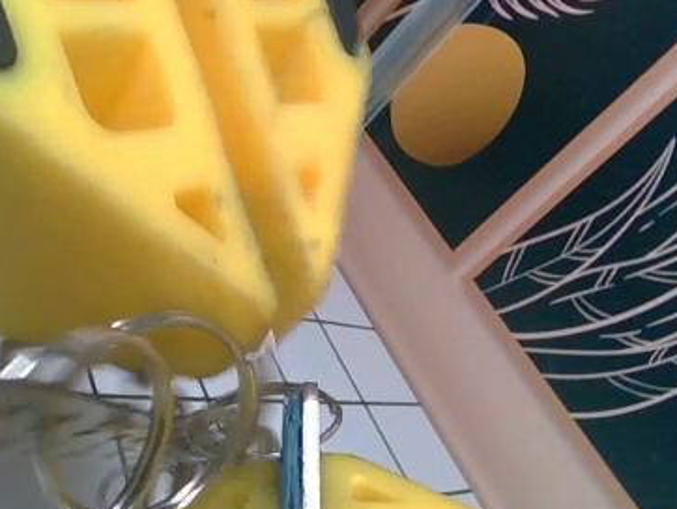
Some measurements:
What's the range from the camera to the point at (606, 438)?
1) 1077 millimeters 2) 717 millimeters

2

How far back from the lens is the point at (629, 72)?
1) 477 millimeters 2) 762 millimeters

2

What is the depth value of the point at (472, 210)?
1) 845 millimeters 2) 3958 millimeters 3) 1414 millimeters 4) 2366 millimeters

1

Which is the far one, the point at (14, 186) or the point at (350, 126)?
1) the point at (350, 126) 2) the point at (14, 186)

1

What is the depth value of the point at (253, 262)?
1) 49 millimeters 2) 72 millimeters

2

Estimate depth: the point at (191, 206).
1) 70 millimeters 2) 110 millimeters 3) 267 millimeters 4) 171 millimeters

1

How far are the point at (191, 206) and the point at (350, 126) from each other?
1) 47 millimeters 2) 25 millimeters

2

